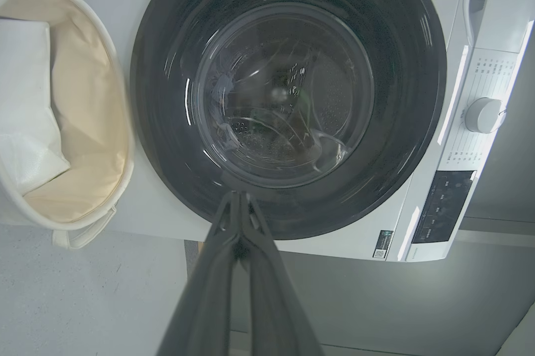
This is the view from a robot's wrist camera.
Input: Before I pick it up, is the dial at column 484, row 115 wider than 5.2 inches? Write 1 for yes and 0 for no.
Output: 0
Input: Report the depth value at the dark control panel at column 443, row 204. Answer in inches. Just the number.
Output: 17.7
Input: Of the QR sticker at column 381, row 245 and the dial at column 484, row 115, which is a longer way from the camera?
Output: QR sticker
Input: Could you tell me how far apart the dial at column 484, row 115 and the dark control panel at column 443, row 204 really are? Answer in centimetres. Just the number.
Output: 17.0
